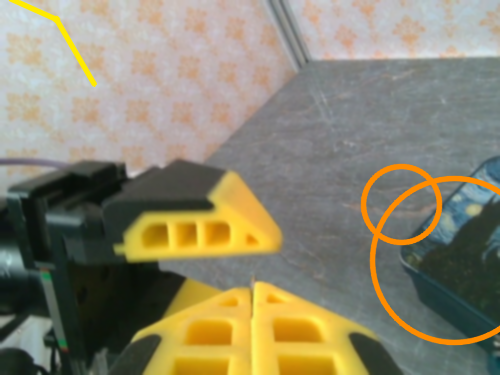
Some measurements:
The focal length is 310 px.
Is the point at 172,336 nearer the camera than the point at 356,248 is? Yes.
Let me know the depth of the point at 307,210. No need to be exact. 423 mm.
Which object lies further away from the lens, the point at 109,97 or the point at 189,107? The point at 189,107.
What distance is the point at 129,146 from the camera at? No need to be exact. 630 mm.
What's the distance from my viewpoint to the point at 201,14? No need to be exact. 629 mm.
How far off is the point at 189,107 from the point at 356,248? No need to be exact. 483 mm.
